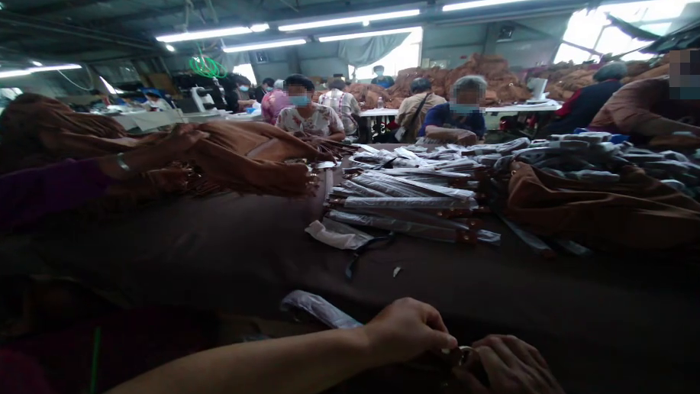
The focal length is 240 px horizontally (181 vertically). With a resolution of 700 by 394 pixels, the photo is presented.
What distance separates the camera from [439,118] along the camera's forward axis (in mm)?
1467

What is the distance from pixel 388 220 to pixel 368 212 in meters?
0.06

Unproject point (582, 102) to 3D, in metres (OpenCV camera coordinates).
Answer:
(1.942, -1.042, 1.887)

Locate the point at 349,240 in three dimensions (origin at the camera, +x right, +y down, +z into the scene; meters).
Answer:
(0.000, 0.123, 0.521)

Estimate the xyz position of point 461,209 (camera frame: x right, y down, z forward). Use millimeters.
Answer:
(257, 37, 543)

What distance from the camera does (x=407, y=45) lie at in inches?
296.60

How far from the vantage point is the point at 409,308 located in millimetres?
290

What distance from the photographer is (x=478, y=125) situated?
1502 millimetres

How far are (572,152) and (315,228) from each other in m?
0.78

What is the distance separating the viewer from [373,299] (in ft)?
1.27

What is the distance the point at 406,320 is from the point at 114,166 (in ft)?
2.08

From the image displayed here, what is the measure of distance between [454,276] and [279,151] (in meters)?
0.56

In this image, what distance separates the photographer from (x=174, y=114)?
5.98m

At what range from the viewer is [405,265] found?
0.44 meters

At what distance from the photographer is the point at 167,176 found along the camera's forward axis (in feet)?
2.58

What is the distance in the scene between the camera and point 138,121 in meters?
5.41

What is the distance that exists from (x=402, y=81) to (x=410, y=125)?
4.952 feet
